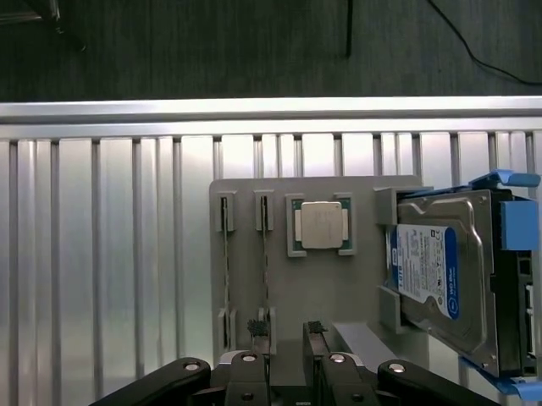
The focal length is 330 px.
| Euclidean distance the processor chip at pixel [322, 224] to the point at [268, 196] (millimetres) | 57 |
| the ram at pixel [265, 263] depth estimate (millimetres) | 314 |
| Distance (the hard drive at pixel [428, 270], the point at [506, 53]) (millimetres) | 1426 |
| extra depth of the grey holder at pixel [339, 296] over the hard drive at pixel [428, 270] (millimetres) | 81 |
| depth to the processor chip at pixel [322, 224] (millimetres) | 308 |
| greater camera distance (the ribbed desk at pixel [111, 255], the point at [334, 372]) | ribbed desk at pixel [111, 255] |
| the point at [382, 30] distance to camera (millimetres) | 1232 |
